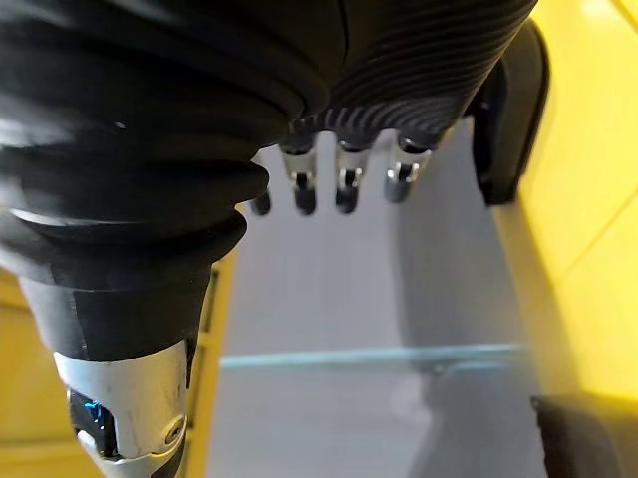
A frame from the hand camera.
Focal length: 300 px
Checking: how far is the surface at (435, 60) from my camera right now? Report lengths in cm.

Its depth is about 7.7 cm.

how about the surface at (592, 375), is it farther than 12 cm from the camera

Yes

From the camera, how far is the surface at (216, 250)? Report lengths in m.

About 0.070 m.

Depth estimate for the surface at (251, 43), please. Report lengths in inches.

It's about 2.0 in away.

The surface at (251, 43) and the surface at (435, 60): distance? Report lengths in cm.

Close to 5.1 cm.

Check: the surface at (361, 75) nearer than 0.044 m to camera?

No

